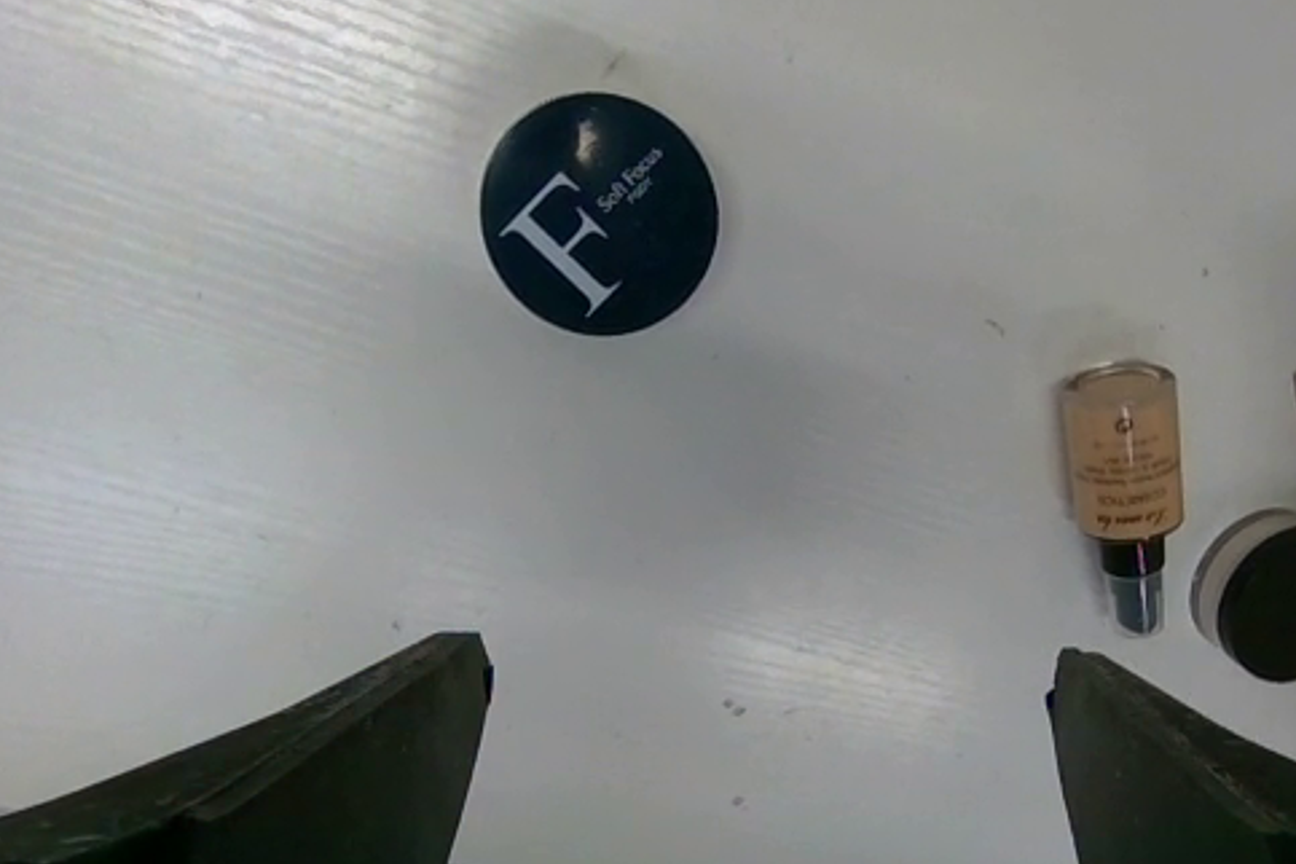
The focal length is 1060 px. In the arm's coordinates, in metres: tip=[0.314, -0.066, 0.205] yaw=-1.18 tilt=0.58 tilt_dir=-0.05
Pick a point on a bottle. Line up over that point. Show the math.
Bottle: at (1117, 409)
Where the gripper would land: (619, 386)
Offset right in the picture ≈ 0.153 m
Offset up in the picture ≈ -0.009 m
Picture right, in the arm's axes = (cos(yaw), sin(yaw)) = (cos(-1.18), sin(-1.18)) = (0.381, -0.925)
Picture up, in the arm's axes = (-sin(yaw), cos(yaw)) = (0.925, 0.381)
Move = offset right * picture right + offset up * picture up = 0.153 * (0.381, -0.925) + (-0.009) * (0.925, 0.381) = (0.050, -0.145) m
New position = tip + move = (0.314, -0.066) + (0.050, -0.145) = (0.364, -0.211) m
Length of the move = sqrt(0.050^2 + (-0.145)^2) = 0.153 m
Lined up before the move (within 0.02 m)? 0.153 >= 0.02, so no
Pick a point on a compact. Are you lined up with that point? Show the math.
Compact: at (1283, 588)
Where the gripper would land: (619, 386)
Offset right in the picture ≈ 0.235 m
Offset up in the picture ≈ -0.082 m
Picture right, in the arm's axes = (cos(yaw), sin(yaw)) = (cos(-1.18), sin(-1.18)) = (0.381, -0.925)
Picture up, in the arm's axes = (-sin(yaw), cos(yaw)) = (0.925, 0.381)
Move = offset right * picture right + offset up * picture up = 0.235 * (0.381, -0.925) + (-0.082) * (0.925, 0.381) = (0.014, -0.249) m
New position = tip + move = (0.314, -0.066) + (0.014, -0.249) = (0.328, -0.315) m
Length of the move = sqrt(0.014^2 + (-0.249)^2) = 0.249 m
Lined up (within 0.02 m)? 0.249 >= 0.02, so no
